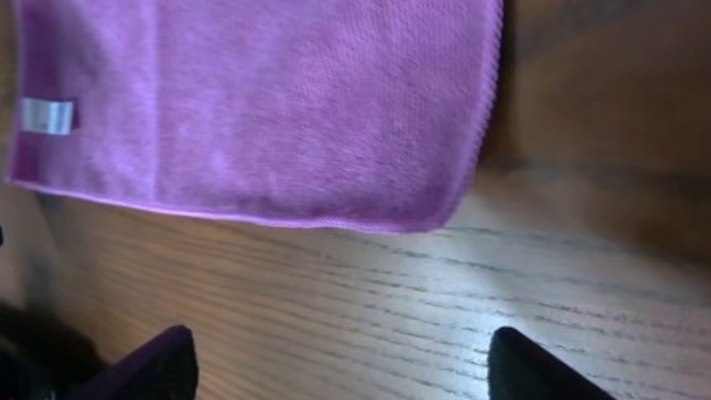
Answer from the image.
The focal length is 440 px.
If you stood where the camera is, facing the same way, which way, right or left, would you turn your head to look straight at the small white tag at 48,115?
Answer: Left
For a grab at the centre of this view, which way should the robot correct to get the small white tag at 48,115, left or right?
Answer: Left
